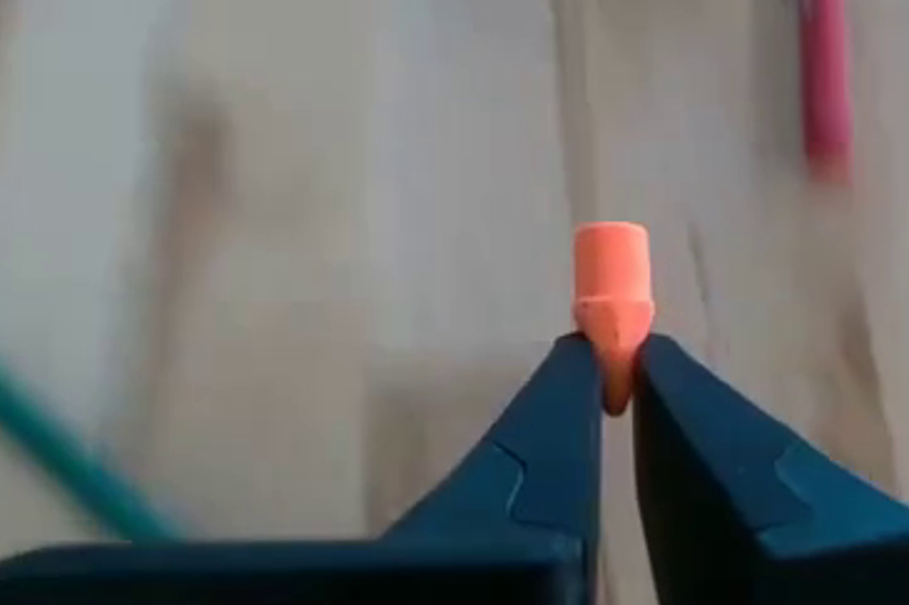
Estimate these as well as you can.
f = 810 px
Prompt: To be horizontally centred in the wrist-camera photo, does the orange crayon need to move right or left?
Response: left

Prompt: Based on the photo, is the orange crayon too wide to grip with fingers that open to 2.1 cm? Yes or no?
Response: No.

